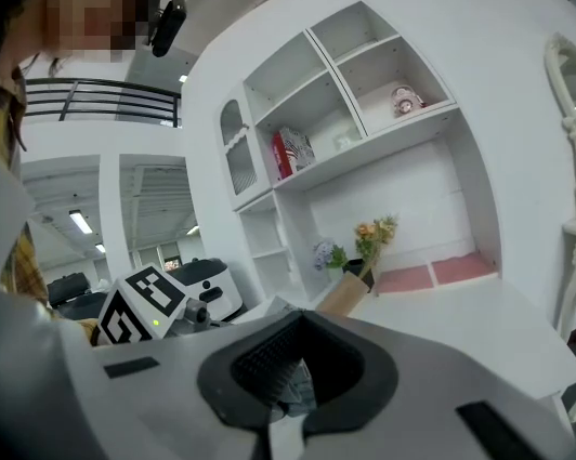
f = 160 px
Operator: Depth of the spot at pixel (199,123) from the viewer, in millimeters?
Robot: From where the picture was taken, the spot at pixel (199,123) is about 1399 mm away.
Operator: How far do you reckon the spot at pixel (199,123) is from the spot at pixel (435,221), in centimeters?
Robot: The distance separating the spot at pixel (199,123) and the spot at pixel (435,221) is roughly 202.3 cm.
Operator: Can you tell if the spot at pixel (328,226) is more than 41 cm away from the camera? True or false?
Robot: True.
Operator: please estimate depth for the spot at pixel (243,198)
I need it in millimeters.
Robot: From where the picture was taken, the spot at pixel (243,198) is about 751 mm away.
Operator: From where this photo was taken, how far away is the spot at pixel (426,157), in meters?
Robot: The spot at pixel (426,157) lies at roughly 0.473 m from the camera.
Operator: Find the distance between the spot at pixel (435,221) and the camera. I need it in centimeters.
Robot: The z-distance from the camera to the spot at pixel (435,221) is 49.2 cm.
